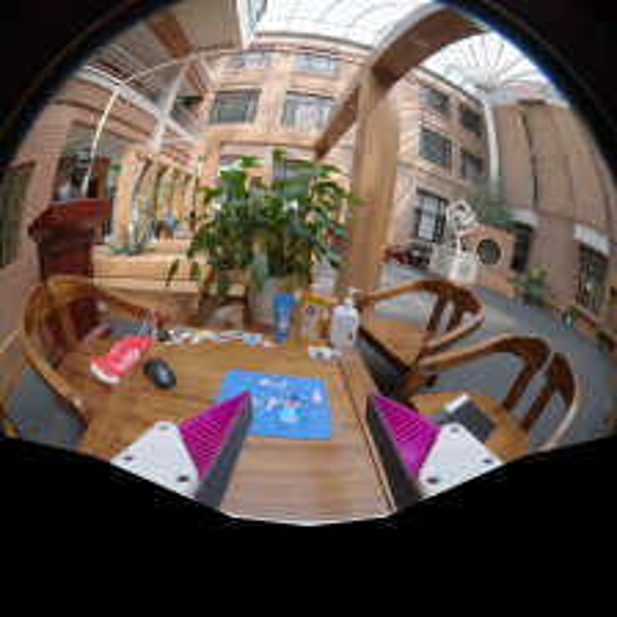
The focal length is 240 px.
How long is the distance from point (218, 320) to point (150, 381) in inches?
29.79

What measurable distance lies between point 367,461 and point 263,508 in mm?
217

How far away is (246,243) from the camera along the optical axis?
1072 mm

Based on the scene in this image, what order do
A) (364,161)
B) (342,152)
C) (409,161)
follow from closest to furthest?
1. (364,161)
2. (342,152)
3. (409,161)

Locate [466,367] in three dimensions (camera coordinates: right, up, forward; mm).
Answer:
(1402, -533, 1754)

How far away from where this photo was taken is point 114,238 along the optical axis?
4.173m

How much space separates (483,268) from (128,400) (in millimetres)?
9009

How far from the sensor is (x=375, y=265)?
6.094 ft

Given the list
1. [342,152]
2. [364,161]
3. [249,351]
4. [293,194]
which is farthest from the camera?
[342,152]

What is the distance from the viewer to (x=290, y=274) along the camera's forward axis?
1.180 m

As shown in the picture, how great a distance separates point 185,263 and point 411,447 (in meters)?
2.279

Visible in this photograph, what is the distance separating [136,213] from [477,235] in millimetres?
10792

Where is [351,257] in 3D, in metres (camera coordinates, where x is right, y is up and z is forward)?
(0.327, 0.388, 1.819)

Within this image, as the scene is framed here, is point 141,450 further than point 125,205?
No

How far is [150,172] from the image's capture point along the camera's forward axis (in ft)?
14.689

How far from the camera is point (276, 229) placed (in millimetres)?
1159

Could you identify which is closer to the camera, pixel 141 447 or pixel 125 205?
pixel 141 447

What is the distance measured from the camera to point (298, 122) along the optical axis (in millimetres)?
5558

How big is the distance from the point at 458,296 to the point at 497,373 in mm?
1148

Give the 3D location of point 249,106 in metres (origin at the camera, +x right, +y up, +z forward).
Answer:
(-1.835, 6.208, 5.221)

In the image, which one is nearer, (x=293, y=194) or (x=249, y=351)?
(x=249, y=351)

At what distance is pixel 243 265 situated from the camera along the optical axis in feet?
3.571

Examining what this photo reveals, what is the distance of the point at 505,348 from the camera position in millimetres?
815
